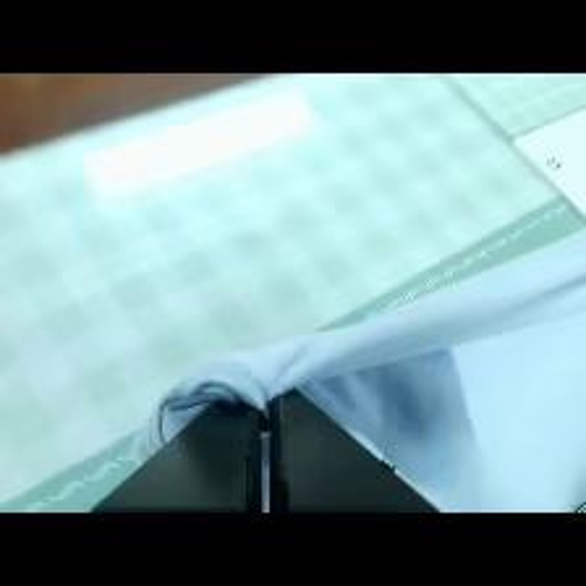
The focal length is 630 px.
Prompt: How far into the scene is pixel x=396, y=273, counting from the camera?
(A) 143.1 cm
(B) 76.1 cm
Response: B

Prompt: What is the true 3D distance from pixel x=226, y=346 to pixel x=275, y=296?
(A) 8.6 cm
(B) 14.3 cm
Response: A

Prompt: I'd like the distance from the camera to pixel x=215, y=215.
(A) 49.8 cm
(B) 74.1 cm
(C) 110.1 cm
Response: B

Prompt: Check whether the distance from the camera to pixel x=213, y=330 exceeds 40 cm.
(A) No
(B) Yes
Response: B

